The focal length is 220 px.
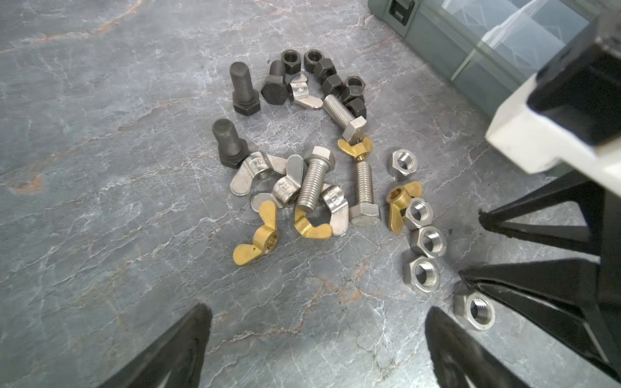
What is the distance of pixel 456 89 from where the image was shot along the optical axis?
0.254 meters

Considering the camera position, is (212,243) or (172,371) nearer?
(172,371)

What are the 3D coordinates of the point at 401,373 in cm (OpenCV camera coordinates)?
(5.9, 12.0, 15.3)

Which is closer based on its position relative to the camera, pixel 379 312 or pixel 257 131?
pixel 379 312

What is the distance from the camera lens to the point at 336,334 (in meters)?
0.157

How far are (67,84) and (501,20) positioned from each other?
437mm

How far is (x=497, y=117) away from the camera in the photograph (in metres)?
0.104

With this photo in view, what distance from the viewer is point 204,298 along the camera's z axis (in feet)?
0.504

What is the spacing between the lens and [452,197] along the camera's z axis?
0.682ft

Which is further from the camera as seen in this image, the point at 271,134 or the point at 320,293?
the point at 271,134

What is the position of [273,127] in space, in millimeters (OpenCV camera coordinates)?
(-43, -57, 208)

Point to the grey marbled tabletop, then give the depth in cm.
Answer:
(100, 201), 16.7 cm

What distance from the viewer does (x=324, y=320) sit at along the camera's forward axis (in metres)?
0.158

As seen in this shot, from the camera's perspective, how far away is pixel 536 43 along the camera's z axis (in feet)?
0.736

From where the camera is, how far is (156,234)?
164mm

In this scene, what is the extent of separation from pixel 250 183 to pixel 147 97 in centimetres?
13.4

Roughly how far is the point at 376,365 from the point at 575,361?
0.533 feet

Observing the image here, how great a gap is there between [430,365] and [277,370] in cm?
10.9
